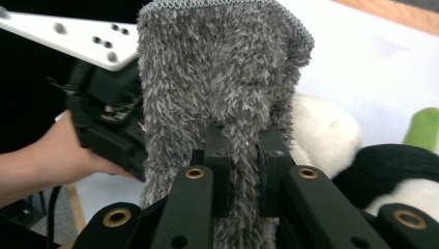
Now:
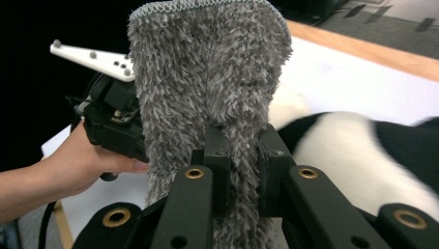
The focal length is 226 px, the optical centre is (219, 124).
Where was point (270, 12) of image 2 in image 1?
moved
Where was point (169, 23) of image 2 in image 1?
moved
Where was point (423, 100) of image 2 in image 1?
out of view
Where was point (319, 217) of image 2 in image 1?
on the gripper
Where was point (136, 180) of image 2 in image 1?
hidden
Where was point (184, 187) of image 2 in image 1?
on the gripper
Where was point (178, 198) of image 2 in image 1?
on the gripper
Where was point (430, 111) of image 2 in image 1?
out of view
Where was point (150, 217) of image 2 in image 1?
on the gripper
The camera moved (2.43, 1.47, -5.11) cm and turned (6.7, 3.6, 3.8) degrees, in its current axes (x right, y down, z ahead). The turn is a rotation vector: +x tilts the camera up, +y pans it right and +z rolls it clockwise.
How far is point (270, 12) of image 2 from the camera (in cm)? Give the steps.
In image 1: it moved, so can't triangulate
Depth ≈ 9.2 cm
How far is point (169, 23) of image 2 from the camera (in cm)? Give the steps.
In image 1: it moved, so can't triangulate
Depth ≈ 8.8 cm
